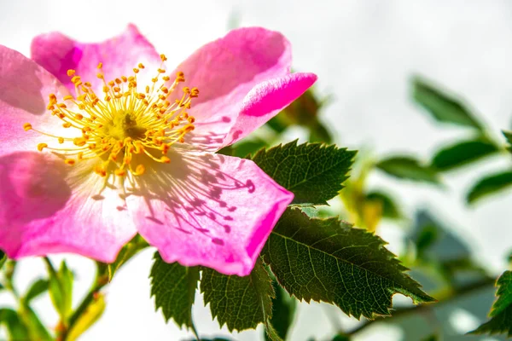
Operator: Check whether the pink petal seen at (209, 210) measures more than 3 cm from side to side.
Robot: no
